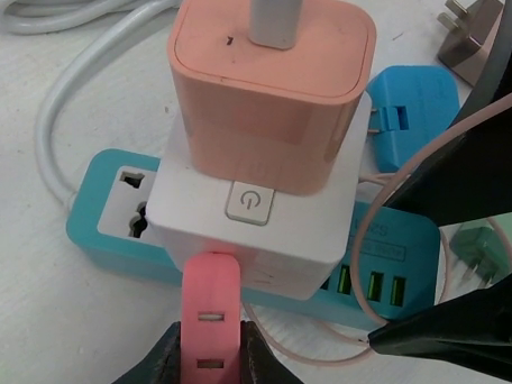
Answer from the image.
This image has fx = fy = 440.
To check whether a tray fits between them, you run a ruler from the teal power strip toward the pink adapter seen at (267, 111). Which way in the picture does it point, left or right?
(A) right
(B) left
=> (B)
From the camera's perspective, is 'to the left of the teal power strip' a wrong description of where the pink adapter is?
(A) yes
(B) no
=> (B)
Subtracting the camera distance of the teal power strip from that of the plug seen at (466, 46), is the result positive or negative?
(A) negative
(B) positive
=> (B)
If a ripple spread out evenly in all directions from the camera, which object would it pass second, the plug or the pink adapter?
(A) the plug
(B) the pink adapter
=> (A)
